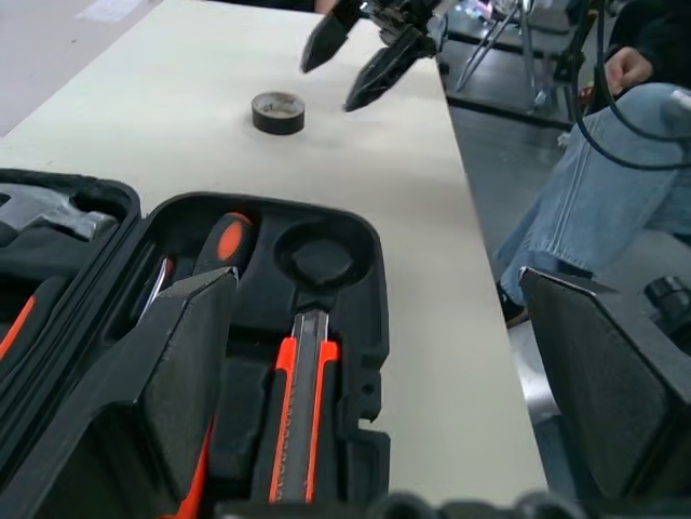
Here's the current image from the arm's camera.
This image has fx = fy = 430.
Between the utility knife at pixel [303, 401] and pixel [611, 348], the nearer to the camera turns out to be pixel [611, 348].
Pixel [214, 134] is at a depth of 37.1 centimeters.
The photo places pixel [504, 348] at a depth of 24.1 centimeters.
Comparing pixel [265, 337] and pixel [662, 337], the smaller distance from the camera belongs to pixel [662, 337].
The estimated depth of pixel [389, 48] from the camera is 33.5 centimeters.
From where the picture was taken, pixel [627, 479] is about 6.5 centimeters away.
